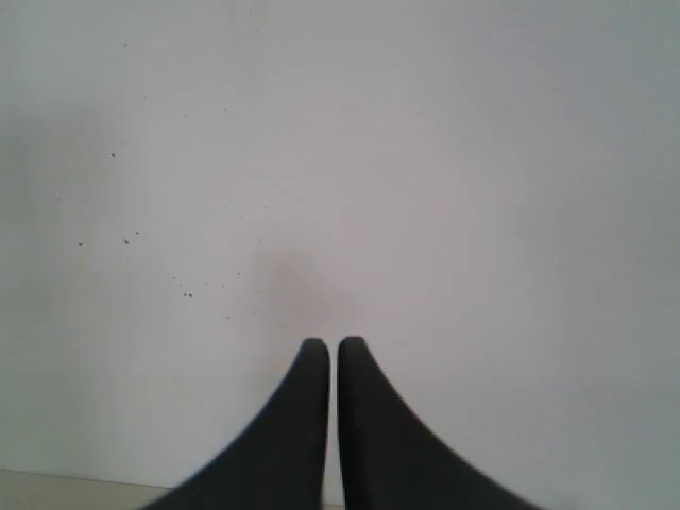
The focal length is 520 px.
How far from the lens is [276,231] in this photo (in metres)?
0.74

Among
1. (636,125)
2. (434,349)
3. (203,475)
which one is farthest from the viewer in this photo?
(434,349)

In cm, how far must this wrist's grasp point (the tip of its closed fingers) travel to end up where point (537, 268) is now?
56.3

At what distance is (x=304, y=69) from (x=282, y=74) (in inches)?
1.29

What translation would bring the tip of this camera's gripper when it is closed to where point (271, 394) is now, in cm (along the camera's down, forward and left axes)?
(20.6, 65.0, 9.8)

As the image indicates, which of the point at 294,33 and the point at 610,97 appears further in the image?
the point at 294,33

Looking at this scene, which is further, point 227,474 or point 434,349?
point 434,349

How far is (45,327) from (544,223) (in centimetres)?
80.7

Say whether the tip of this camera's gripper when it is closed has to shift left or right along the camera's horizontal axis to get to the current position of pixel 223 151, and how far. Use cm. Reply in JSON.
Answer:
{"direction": "left", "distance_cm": 16.3}

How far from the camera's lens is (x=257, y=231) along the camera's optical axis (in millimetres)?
748

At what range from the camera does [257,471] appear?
69 mm

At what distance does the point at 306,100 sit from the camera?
694 millimetres

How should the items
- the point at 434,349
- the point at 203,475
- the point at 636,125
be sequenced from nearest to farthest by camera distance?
the point at 203,475 < the point at 636,125 < the point at 434,349

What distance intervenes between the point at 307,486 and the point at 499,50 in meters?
0.62

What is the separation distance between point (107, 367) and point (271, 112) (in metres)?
0.50

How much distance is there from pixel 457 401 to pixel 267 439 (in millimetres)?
653

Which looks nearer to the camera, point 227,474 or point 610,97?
point 227,474

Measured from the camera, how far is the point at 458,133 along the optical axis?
635mm

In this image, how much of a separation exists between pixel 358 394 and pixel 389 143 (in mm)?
597

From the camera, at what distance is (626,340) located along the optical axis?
0.61 metres

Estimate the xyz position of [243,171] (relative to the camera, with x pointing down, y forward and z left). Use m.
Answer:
(-0.087, 0.741, 0.134)

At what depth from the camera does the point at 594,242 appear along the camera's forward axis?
60.7 centimetres

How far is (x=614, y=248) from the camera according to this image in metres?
0.60

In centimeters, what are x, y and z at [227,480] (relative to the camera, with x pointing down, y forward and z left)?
(3.1, 6.7, 1.4)

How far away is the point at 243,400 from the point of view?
788mm

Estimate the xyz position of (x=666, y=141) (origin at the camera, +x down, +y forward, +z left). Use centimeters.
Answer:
(-9.7, 56.6, -35.2)

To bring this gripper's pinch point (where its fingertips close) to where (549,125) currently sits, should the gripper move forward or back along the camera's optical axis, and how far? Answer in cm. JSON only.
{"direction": "forward", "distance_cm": 47.9}
